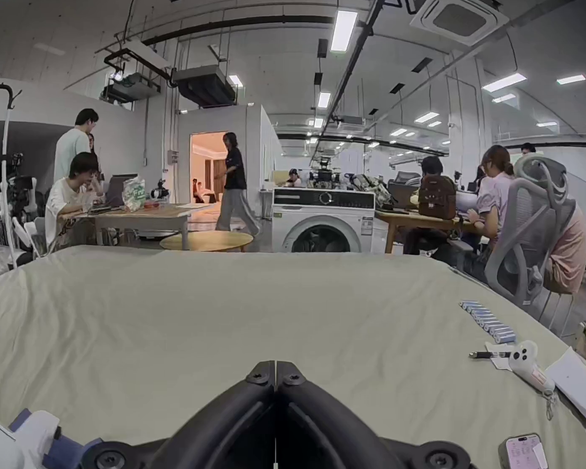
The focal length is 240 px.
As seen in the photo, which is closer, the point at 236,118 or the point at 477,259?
the point at 477,259

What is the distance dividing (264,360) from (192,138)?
6795mm

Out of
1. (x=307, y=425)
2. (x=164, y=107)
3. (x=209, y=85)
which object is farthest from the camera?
(x=164, y=107)

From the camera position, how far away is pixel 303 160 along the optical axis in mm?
7448

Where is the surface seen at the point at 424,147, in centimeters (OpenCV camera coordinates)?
(451.6, -306.2, 719.2)

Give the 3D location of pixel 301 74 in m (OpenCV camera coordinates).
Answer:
(0.361, -5.042, 6.519)

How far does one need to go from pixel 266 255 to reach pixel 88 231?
1.392 meters

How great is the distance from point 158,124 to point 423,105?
778.0 centimetres

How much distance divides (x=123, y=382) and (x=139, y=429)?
97mm

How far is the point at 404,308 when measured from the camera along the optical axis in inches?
21.63

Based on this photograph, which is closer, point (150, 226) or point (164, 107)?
point (150, 226)

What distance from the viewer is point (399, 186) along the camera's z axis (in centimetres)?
157.8

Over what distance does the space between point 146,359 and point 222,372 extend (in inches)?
5.48

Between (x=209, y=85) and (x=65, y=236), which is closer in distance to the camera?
(x=65, y=236)

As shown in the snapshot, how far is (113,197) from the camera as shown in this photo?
4.239ft

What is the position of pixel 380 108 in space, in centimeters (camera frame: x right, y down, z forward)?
(312.1, -445.8, 742.2)

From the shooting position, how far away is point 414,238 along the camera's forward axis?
2031 millimetres

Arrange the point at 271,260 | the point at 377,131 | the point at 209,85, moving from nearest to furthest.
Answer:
the point at 271,260
the point at 209,85
the point at 377,131

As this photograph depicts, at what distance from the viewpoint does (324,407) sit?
6.6cm

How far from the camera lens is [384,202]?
4.964ft

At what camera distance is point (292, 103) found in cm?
732.0

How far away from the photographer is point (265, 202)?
20.671 ft

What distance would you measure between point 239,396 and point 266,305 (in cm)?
49.4
